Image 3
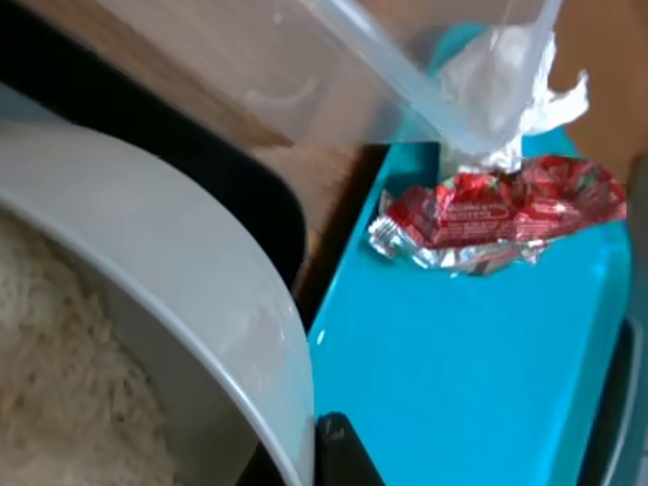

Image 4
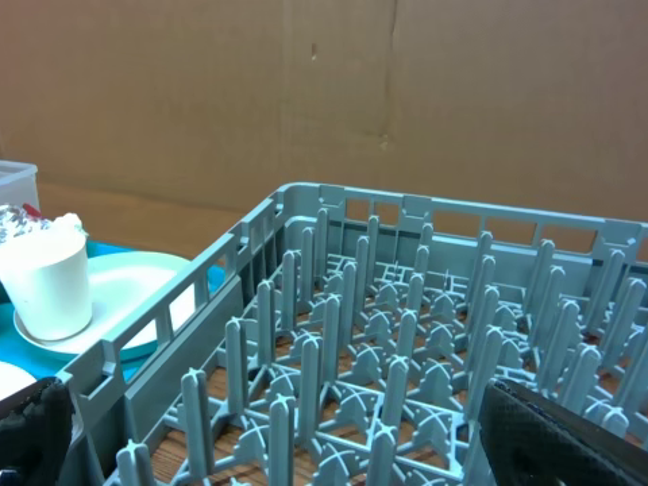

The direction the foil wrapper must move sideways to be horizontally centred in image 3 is left.
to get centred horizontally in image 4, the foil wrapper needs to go right.
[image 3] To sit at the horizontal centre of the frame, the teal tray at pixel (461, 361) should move left.
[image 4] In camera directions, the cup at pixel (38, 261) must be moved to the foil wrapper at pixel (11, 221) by 87 millimetres left, 37 millimetres up and 105 millimetres forward.
